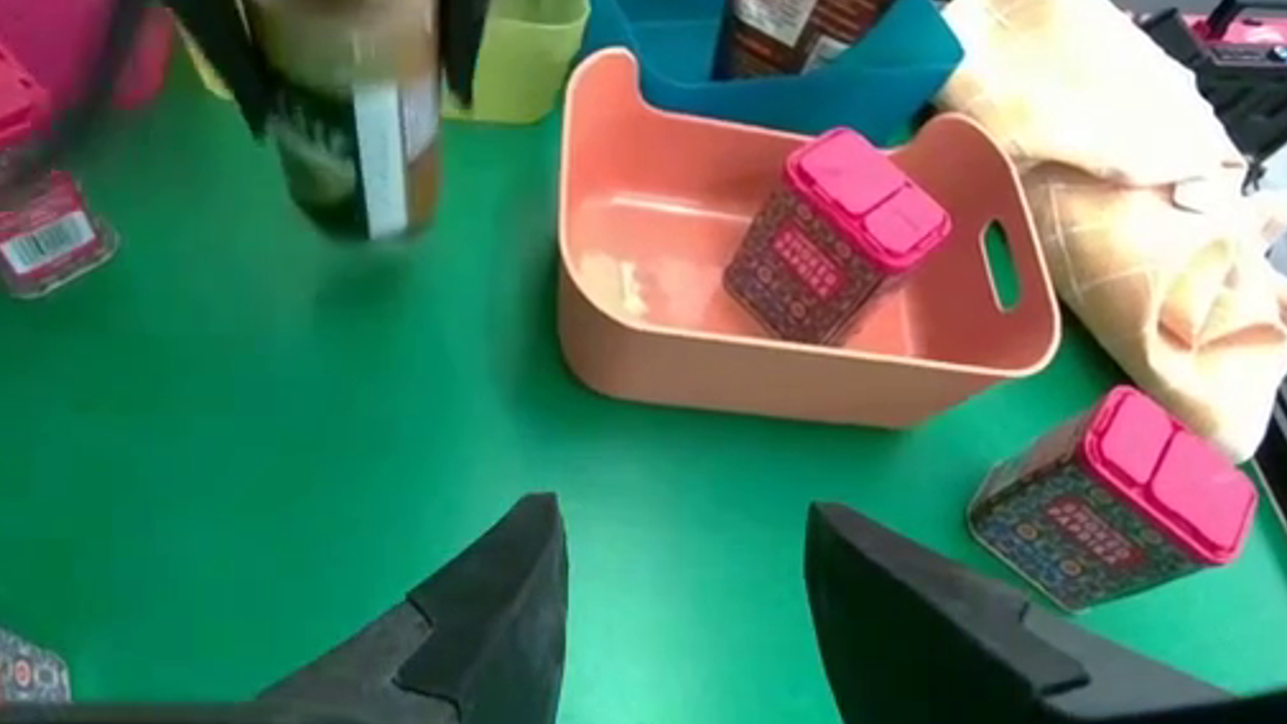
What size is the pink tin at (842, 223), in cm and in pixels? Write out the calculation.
Real span ≈ 9.3 cm
Opposite edges: (755, 318), (898, 165)
Span in the image = sqrt((898 - 755)^2 + (318 - 165)^2) = 209 px
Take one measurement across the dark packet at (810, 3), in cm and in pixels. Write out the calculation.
Real span ≈ 8.3 cm
Opposite edges: (727, 3), (893, 3)
Span in the image = 893 - 727 = 166 px
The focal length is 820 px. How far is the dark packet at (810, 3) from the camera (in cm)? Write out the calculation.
Distance from the camera = focal length * real span / span in the image = 820 * 8.3 / 166 = 41.0 cm
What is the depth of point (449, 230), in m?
0.386
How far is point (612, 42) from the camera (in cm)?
38.4
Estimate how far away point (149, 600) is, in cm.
28.3
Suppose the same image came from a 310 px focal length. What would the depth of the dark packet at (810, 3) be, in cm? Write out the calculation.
Distance from the camera = focal length * real span / span in the image = 310 * 8.3 / 166 = 15.5 cm
